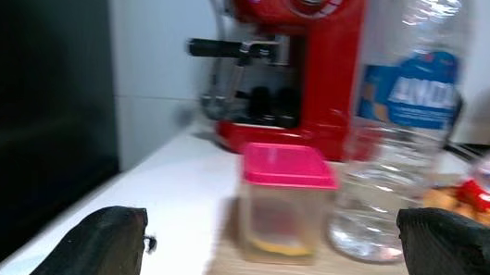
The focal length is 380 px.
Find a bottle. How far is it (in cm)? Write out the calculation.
Pixel: (402, 130)
Endpoints: (359, 102), (452, 120)
Size in pixels = sqrt((452 - 359)**2 + (120 - 102)**2) = 95 px
Physical size ~ 5.7 cm
Depth = focal length * physical size / size in pixels = 380 * 5.7 / 95 = 22.8 cm
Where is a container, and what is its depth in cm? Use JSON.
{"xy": [286, 202], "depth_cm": 24.3}
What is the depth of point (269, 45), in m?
0.56
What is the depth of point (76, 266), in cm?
6.7
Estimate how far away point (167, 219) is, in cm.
32.9
